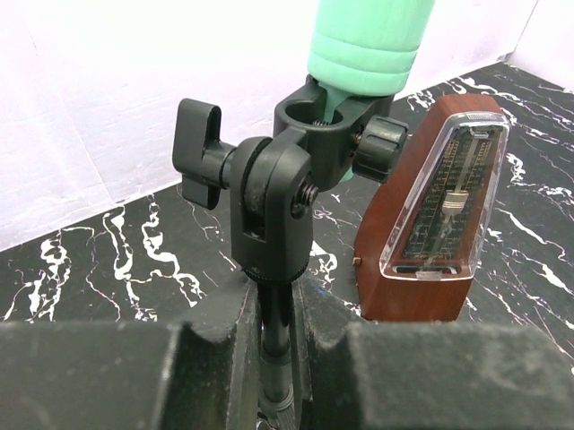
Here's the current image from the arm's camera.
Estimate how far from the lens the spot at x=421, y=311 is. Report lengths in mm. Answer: It's roughly 319 millimeters from the lens.
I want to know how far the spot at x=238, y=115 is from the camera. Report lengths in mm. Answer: The camera is 456 millimeters from the spot at x=238, y=115.
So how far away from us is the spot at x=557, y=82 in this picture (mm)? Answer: Approximately 648 millimeters.
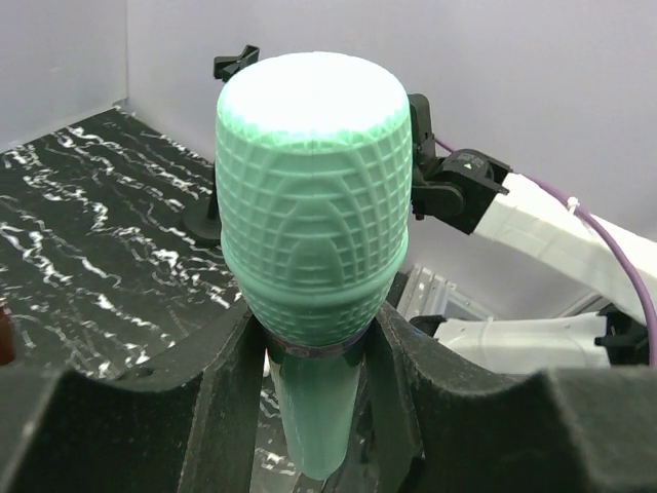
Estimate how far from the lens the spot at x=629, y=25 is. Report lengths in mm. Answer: It's roughly 496 millimeters from the lens.
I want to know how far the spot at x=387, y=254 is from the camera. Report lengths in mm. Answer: The camera is 87 millimeters from the spot at x=387, y=254.
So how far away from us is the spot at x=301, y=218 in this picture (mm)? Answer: Approximately 74 millimeters.
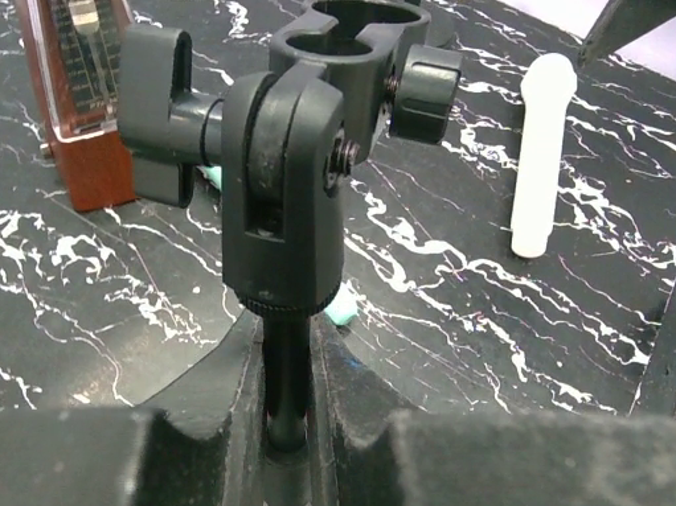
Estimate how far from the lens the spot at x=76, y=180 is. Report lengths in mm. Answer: It's roughly 355 millimeters from the lens.
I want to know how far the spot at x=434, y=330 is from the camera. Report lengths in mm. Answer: The camera is 377 millimeters from the spot at x=434, y=330.
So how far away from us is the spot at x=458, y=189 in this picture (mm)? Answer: Approximately 461 millimeters.
